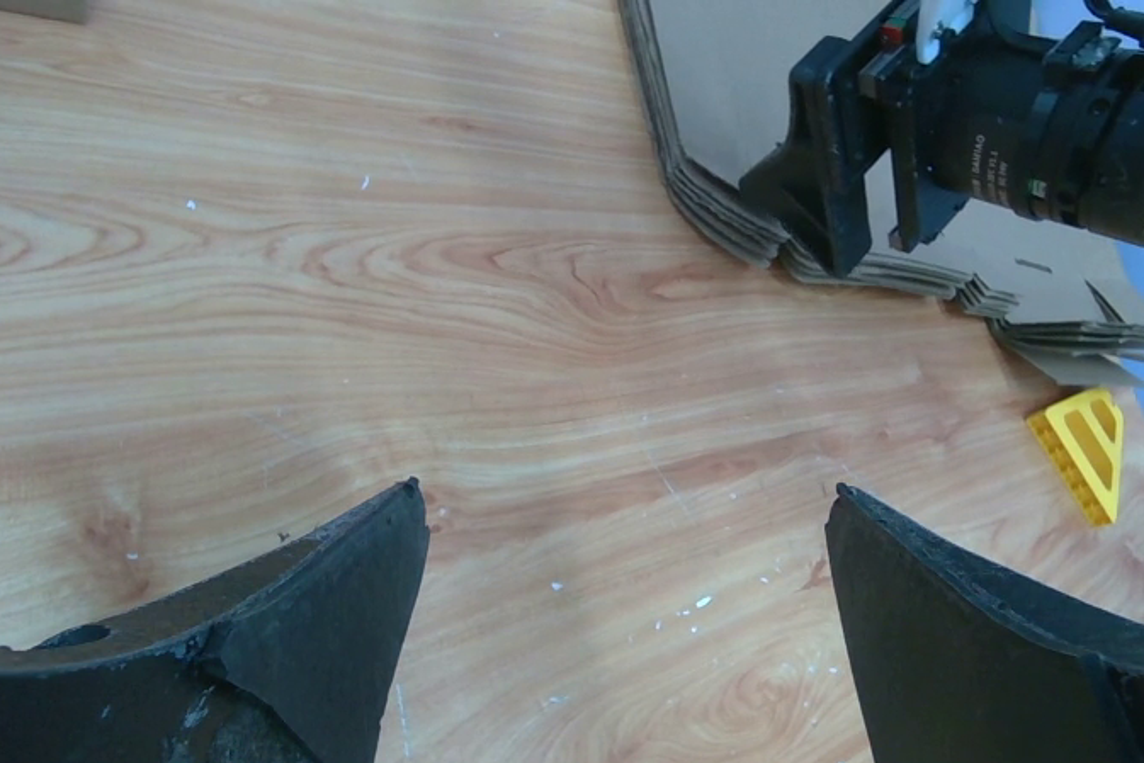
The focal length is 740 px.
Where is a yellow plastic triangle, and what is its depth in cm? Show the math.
Location: (1078, 429)
Edge pixels: (1064, 401), (1120, 491)
Apparent span = sqrt((1120 - 1064)^2 + (491 - 401)^2) = 106 px
True span: about 8.1 cm
Distance from the camera = focal length * true span / apparent span = 740 * 8.1 / 106 = 56.5 cm
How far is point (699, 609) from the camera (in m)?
0.31
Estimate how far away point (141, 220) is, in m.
0.24
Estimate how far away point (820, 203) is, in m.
0.31
